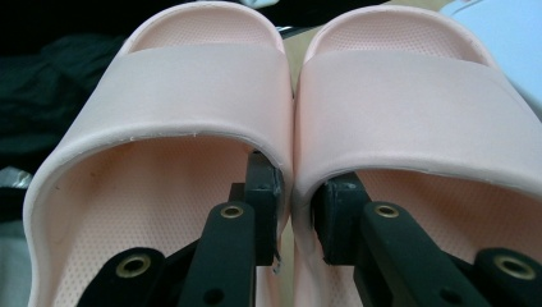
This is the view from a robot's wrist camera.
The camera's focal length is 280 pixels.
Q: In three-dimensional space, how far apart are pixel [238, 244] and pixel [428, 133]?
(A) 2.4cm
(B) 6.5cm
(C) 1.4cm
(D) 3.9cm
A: B
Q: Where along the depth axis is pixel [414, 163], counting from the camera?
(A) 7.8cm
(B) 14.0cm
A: A
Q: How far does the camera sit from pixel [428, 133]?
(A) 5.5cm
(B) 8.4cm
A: B
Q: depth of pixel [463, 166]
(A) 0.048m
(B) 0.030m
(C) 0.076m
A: C
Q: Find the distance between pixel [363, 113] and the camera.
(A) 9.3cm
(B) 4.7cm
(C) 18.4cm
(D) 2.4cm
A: A
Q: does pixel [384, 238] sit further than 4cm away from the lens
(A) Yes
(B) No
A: A
